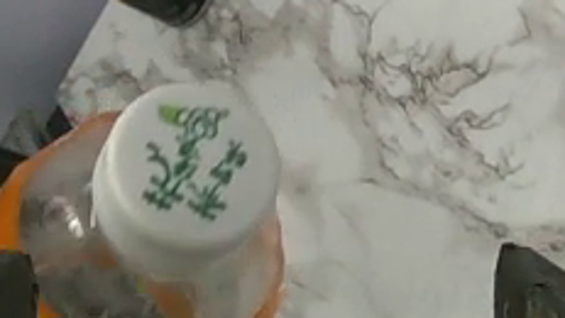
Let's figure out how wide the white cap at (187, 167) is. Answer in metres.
0.034 m
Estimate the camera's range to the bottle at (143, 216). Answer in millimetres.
162 mm
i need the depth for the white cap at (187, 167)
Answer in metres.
0.166 m
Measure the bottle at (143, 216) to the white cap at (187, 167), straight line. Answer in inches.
0.5 in
